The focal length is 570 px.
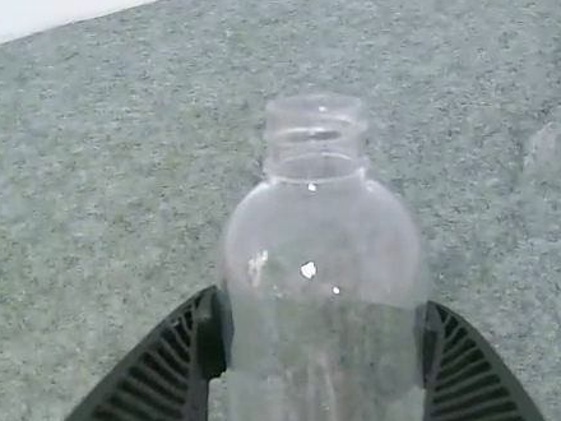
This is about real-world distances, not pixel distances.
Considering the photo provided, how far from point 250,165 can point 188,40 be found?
0.12 m

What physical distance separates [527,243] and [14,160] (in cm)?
28.9

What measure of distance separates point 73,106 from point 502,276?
274mm

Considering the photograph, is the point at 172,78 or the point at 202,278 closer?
the point at 202,278

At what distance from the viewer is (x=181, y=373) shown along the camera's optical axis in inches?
4.24

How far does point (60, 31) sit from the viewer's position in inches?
16.43

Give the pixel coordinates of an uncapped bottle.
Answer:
(319, 264)

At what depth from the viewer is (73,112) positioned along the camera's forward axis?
14.48 inches

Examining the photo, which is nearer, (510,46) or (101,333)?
(101,333)

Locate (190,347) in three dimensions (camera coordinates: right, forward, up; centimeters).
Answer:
(-1.7, 11.5, -2.7)

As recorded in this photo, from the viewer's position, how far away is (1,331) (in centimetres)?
28.8

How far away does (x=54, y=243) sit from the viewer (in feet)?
1.02

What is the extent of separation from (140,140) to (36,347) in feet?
0.42

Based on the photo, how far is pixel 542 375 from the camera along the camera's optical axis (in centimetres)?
23.8

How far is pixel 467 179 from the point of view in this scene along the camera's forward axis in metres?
0.30

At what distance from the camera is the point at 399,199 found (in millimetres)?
302

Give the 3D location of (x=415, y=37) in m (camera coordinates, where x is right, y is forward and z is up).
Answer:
(0.090, 0.379, 0.116)
